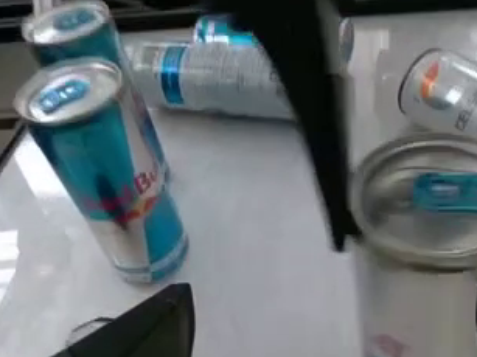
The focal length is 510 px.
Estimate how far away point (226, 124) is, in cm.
42.9
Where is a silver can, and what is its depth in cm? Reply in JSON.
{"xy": [438, 199], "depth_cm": 14.7}
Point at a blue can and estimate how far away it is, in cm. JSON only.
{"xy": [69, 33], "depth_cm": 28.6}
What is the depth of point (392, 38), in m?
0.484
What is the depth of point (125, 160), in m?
0.257
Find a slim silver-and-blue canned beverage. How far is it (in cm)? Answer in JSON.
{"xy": [76, 104], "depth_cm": 23.7}
